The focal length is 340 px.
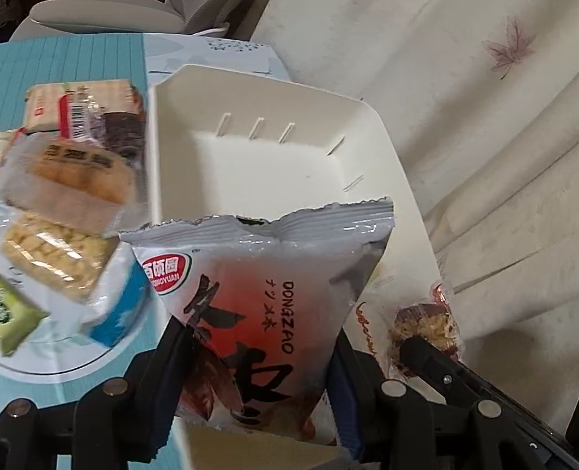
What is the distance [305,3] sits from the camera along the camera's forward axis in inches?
15.63

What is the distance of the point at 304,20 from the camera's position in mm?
417

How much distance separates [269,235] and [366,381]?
4.8cm

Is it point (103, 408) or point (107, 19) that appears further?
point (107, 19)

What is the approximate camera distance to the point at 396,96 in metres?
0.327

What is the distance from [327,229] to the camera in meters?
0.086

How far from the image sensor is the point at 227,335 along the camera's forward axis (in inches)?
3.62

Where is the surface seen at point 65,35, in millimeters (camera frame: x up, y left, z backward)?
(272, 287, -312)

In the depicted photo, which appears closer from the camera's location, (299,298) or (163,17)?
(299,298)

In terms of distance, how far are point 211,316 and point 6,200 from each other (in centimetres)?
18.0

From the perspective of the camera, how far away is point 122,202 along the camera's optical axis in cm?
19.9

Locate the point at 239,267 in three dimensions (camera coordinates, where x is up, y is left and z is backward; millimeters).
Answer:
(-8, 13, -86)

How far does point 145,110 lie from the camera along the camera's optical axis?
0.316 meters

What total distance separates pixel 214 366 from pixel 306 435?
0.046m

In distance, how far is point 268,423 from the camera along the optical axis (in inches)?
4.12

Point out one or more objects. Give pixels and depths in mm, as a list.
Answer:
- tray (268,100): 316 mm
- silver packet (263,307): 89 mm

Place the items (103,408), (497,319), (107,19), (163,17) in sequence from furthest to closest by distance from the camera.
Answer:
(163,17) → (107,19) → (497,319) → (103,408)

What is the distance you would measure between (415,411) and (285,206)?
0.948 ft
